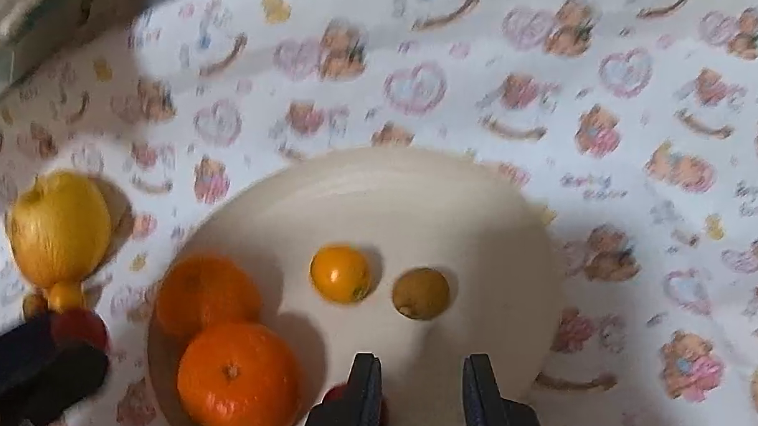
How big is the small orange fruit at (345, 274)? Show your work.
Physical size ≈ 2.8 cm
Opposite edges: (309, 274), (371, 274)
Size in pixels = 371 - 309 = 62 px
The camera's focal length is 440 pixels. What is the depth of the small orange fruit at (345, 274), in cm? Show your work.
Distance from the camera = focal length · physical size / size in pixels = 440 · 2.8 / 62 = 19.9 cm
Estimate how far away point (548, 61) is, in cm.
23.3
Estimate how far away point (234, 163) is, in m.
0.279
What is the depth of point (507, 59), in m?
0.233
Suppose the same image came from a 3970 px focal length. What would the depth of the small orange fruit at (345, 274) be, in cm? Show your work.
Distance from the camera = focal length · physical size / size in pixels = 3970 · 2.8 / 62 = 179.3 cm
